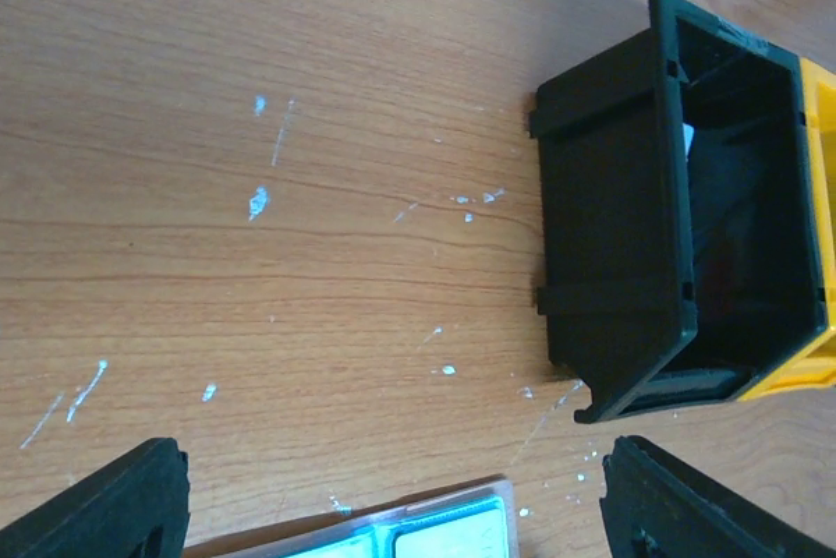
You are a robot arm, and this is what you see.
the depth move for the black bin at (683, 290) to reach the yellow bin at (810, 368), relative to the camera, is farther
The yellow bin at (810, 368), compared to the black bin at (683, 290), appears on the right side in the image.
